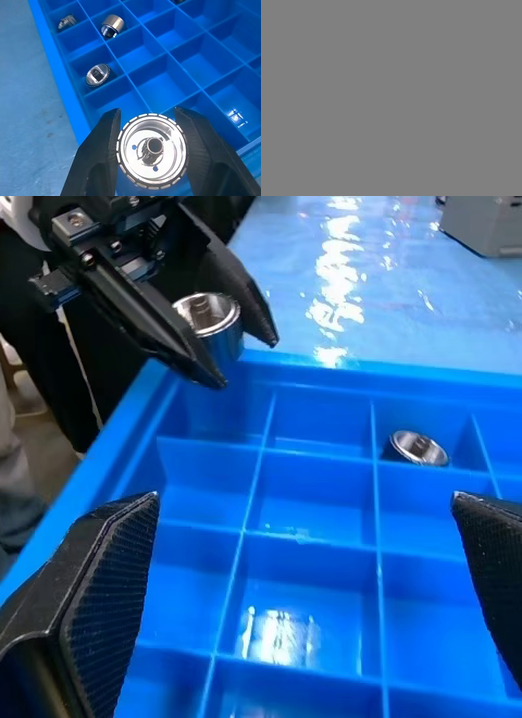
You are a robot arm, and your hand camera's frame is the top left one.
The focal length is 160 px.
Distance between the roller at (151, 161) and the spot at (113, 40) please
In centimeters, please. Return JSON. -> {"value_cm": 16.1}
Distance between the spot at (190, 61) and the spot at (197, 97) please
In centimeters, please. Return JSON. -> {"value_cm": 6.4}
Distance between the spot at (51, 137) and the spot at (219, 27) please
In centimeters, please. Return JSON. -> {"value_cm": 24.1}
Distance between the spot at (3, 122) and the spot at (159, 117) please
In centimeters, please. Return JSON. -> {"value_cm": 23.7}
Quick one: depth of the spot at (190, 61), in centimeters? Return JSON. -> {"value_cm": 19.8}
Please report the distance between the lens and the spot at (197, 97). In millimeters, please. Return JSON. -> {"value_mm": 155}
